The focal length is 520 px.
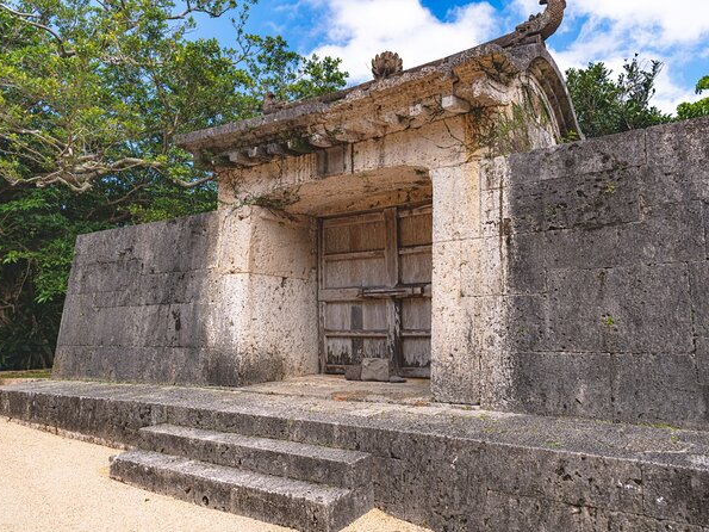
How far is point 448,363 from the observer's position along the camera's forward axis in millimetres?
4039

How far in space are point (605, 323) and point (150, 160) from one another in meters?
9.36

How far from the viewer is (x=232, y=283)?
5.68 m

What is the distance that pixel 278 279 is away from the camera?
607 centimetres

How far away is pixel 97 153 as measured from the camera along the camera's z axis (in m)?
10.4

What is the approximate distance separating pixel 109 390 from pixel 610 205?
5209 mm

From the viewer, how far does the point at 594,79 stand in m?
12.3

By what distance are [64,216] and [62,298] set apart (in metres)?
2.01

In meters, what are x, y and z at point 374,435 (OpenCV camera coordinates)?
(0.13, 1.06, 3.26)

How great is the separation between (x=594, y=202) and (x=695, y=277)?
2.55 ft

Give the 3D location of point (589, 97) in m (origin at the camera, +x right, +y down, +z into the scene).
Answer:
(5.50, -3.95, 12.13)

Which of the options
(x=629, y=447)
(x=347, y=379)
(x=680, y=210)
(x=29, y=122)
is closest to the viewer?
(x=629, y=447)

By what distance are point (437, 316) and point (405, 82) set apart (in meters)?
1.88

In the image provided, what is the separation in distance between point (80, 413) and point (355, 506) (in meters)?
3.61

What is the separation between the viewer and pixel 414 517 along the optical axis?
3016 millimetres

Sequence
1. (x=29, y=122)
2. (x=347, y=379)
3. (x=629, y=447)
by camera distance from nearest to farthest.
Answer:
(x=629, y=447) → (x=347, y=379) → (x=29, y=122)

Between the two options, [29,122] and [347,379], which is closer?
[347,379]

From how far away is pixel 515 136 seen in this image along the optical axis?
4.29 metres

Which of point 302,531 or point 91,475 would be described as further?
point 91,475

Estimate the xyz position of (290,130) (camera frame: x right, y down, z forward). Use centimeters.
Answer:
(-63, -132, 509)

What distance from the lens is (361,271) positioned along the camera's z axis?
6.30m

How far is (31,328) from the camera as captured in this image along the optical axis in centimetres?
1309
